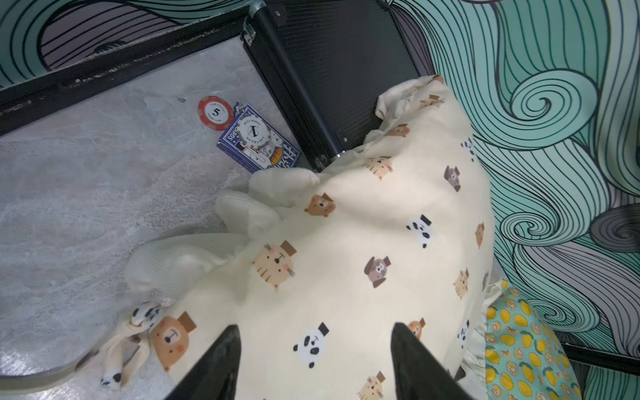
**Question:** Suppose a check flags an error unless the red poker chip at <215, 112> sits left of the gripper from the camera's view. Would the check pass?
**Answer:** yes

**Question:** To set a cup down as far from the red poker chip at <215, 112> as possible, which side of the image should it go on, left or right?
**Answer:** right

